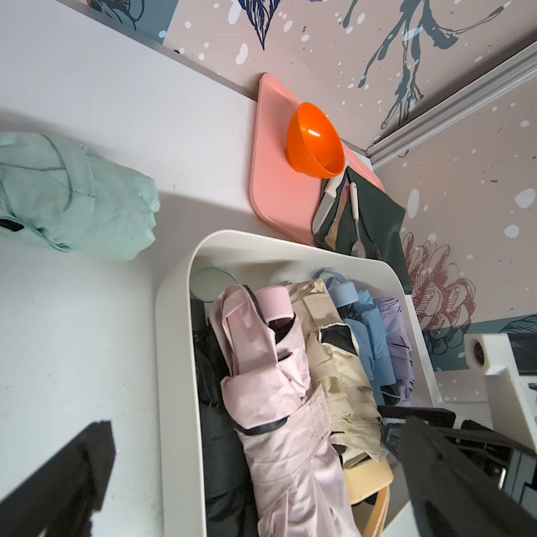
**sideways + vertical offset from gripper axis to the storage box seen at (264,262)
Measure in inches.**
right 0.3; down 2.5

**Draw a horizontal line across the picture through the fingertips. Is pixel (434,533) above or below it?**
below

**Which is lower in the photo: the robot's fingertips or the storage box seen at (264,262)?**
the robot's fingertips

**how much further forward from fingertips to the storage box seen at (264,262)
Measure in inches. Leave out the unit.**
9.3

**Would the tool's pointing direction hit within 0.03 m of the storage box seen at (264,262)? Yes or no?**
no

